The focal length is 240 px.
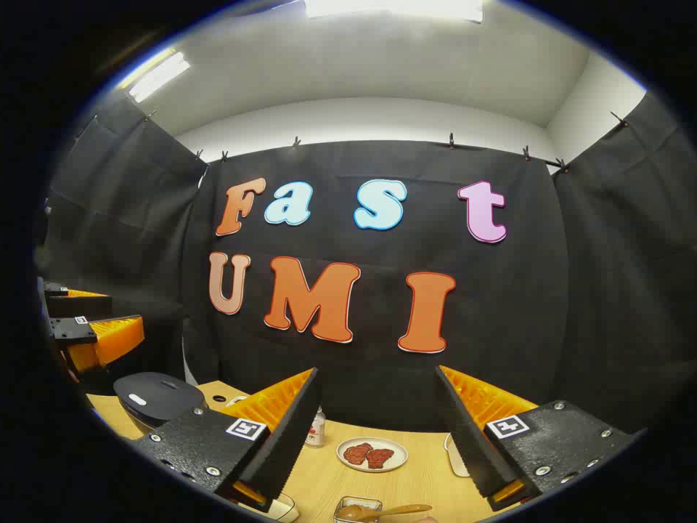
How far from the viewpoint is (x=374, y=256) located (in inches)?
31.77

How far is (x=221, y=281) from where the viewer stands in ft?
3.05

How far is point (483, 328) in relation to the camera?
0.66 m

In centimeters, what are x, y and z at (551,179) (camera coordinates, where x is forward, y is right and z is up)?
(73.5, 96.9, 47.5)

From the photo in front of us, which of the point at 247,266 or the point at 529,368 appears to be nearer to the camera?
the point at 529,368

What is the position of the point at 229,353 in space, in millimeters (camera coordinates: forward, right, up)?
(852, -540, -448)

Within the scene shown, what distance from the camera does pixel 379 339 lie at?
2.413ft

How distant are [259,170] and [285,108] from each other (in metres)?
1.42

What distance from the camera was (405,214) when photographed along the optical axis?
0.82m

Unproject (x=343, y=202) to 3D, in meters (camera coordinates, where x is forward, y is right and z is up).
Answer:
(0.885, -0.025, 0.262)

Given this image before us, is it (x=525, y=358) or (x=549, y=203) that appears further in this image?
(x=549, y=203)

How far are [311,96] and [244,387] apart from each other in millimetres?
2694

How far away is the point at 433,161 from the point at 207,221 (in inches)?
43.35

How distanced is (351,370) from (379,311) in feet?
0.85

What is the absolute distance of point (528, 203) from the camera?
734 millimetres

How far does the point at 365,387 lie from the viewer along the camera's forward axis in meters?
0.70

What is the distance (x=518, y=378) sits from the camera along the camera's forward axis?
560 mm

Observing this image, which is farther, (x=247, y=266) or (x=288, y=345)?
(x=247, y=266)

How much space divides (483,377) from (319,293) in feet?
2.23

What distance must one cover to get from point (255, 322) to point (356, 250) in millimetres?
510

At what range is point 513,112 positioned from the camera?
1.50 meters
